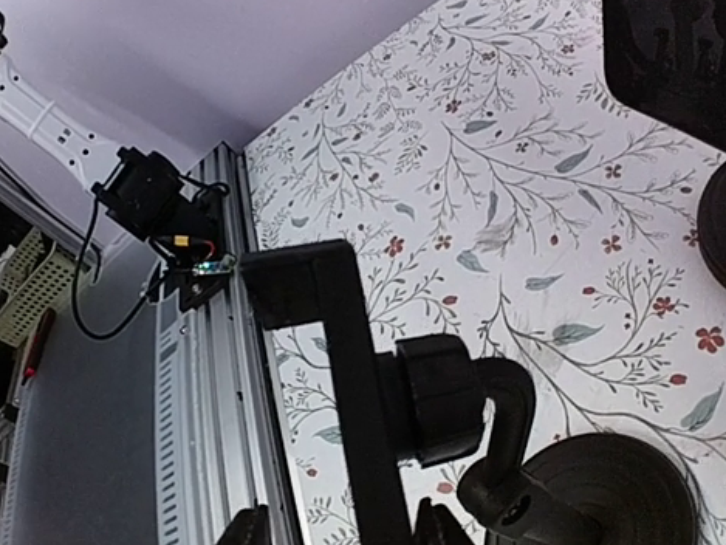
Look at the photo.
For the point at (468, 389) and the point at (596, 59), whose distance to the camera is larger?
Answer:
point at (596, 59)
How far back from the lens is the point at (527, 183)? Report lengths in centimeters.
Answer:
38.7
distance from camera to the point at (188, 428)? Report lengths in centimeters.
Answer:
45.3
